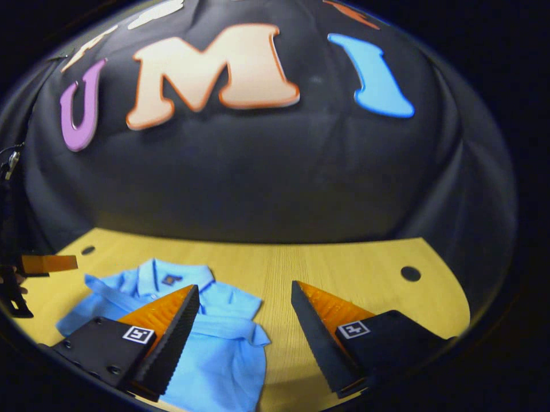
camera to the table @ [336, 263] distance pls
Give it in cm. 36.2
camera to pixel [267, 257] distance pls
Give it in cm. 38.7
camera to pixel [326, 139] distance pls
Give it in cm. 33.6
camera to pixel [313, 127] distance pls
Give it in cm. 32.6
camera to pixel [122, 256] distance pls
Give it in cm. 33.9
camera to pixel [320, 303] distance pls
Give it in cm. 10.4
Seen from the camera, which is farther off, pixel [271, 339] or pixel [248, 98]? pixel [248, 98]
